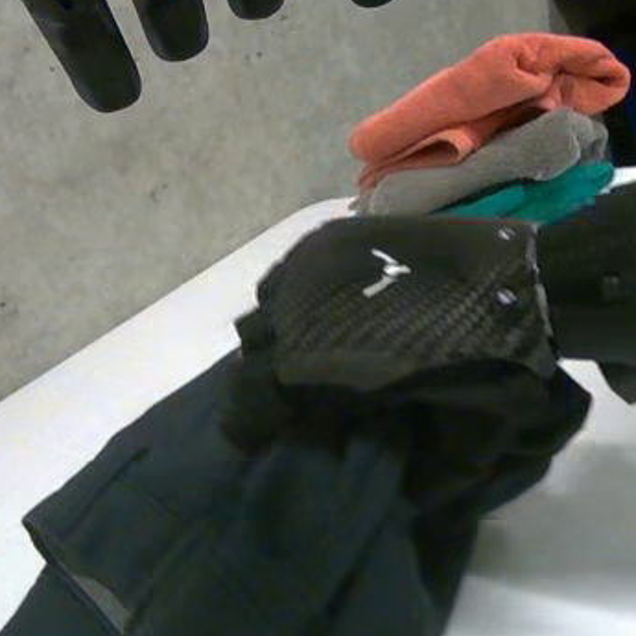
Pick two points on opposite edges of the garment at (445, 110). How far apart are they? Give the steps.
Physical size ≈ 24.6 cm
Opposite edges: (351, 144), (609, 53)
Size in pixels = √((609 - 351)² + (144 - 53)²) = 274 px
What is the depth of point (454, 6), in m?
1.33
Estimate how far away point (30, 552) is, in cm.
41.6
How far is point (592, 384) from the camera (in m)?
0.42
